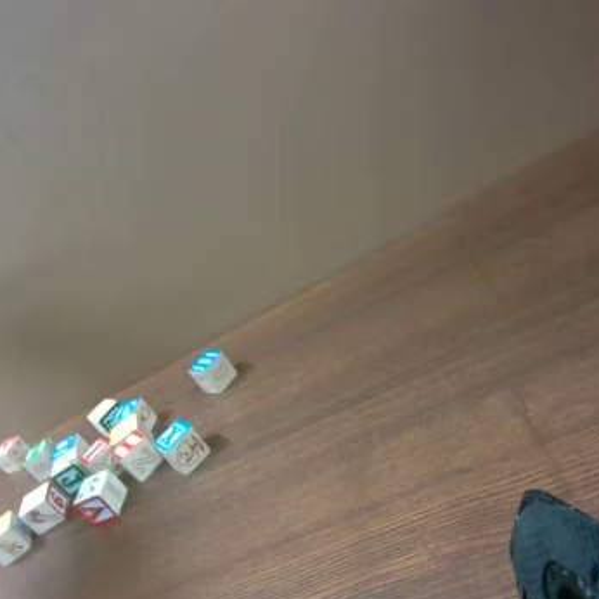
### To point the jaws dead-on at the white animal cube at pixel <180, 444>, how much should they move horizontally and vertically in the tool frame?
Left 5.2 centimetres, down 21.9 centimetres.

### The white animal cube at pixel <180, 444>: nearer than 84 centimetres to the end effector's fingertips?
Yep.

